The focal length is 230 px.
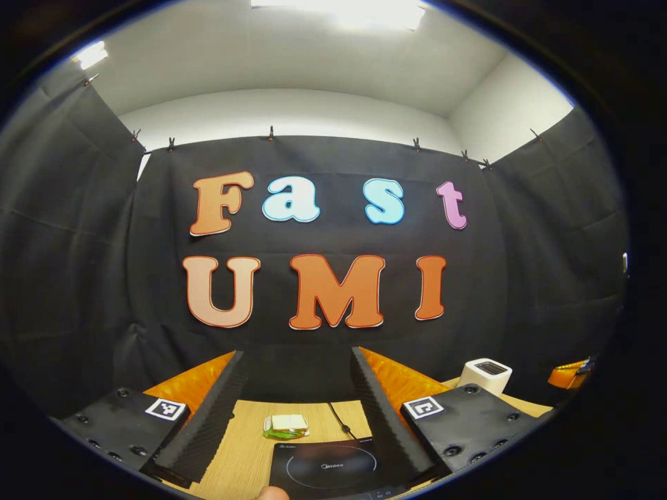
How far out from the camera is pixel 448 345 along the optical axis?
2.719ft

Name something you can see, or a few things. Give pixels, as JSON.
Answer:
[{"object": "black induction cooktop", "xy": [331, 469]}]

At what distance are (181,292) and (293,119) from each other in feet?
6.407

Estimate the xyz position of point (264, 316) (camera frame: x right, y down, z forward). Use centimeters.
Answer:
(-24.2, 27.4, 74.0)

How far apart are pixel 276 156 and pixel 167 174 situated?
0.547m

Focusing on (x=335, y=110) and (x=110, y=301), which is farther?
(x=335, y=110)

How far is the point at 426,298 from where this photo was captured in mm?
848

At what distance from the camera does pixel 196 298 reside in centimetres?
70.6

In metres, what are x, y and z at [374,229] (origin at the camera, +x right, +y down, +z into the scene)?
(0.165, -0.092, 0.879)

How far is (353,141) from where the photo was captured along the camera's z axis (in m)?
1.001

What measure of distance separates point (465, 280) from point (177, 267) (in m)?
1.262

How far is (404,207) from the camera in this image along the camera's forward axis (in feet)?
3.050

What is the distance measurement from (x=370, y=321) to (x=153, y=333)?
850mm

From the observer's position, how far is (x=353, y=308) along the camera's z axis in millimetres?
790

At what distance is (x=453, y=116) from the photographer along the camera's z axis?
7.044 ft

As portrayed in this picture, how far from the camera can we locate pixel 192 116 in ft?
5.081

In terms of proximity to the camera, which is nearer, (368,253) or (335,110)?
(368,253)

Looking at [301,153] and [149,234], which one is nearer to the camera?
[149,234]
